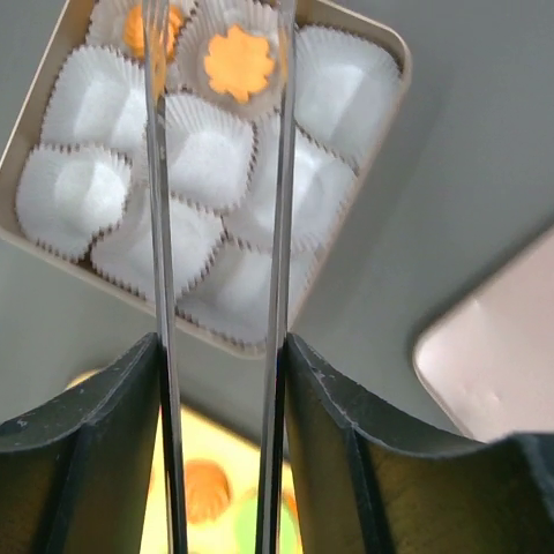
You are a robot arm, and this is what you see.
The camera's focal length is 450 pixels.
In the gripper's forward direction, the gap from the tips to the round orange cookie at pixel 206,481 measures seven millimetres.
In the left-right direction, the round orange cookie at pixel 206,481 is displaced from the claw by fourteen millimetres left.
